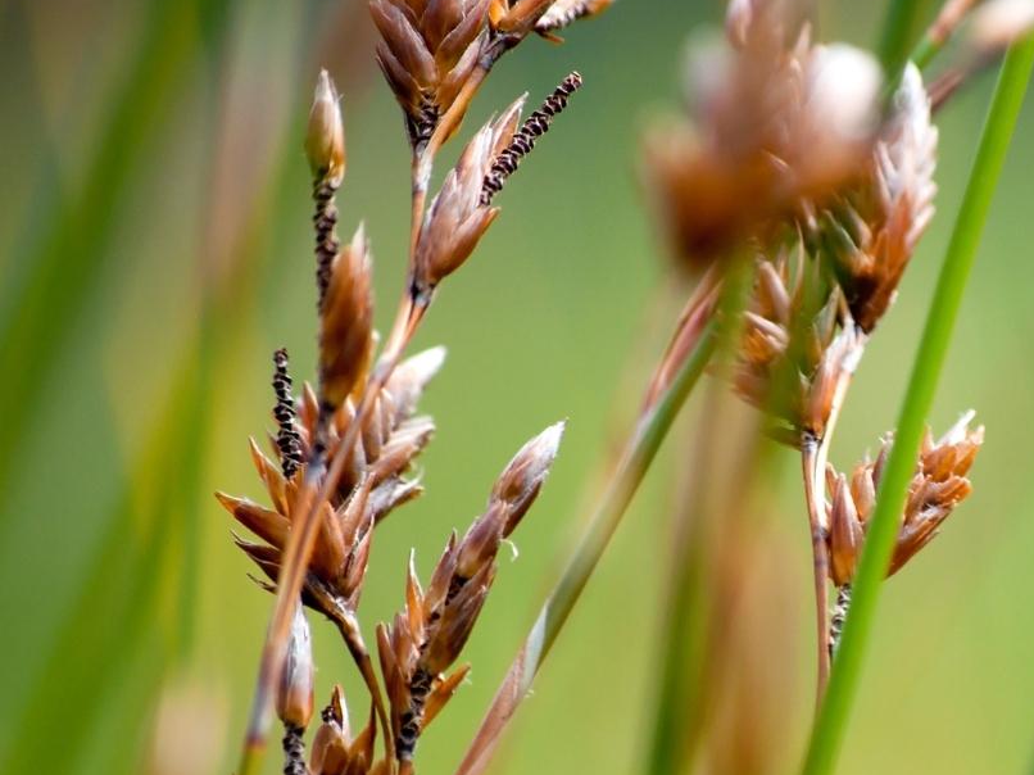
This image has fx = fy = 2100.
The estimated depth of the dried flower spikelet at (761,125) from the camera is 8cm.
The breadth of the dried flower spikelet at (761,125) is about 1cm.
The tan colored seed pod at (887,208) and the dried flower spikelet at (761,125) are 2cm apart.
